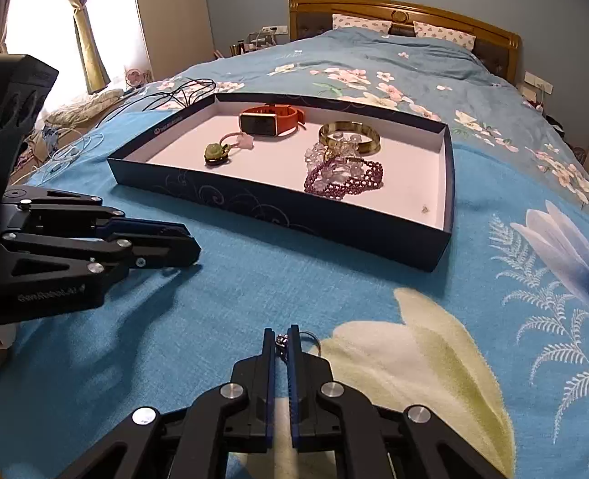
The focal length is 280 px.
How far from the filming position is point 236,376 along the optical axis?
86 mm

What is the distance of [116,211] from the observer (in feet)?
0.485

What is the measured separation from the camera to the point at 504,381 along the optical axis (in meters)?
0.100

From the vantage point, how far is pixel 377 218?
0.144 meters

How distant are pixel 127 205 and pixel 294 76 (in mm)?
566

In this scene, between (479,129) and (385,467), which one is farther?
(479,129)

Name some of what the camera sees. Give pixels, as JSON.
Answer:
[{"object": "silver ring", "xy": [308, 340]}]

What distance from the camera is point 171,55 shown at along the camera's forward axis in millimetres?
1988

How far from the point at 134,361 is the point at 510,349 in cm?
20.4

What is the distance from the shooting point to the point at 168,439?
2.19 inches

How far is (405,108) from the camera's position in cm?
53.0

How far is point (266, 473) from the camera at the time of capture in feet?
0.270

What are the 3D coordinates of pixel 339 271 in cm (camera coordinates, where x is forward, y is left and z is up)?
(15.6, -2.5, -1.8)

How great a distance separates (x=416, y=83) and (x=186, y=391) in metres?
1.032

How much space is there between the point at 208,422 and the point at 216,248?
125mm

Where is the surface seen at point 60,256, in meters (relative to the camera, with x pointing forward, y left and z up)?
(0.091, 0.102, -0.004)

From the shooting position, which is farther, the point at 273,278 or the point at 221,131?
the point at 221,131

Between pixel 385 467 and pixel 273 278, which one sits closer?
pixel 385 467
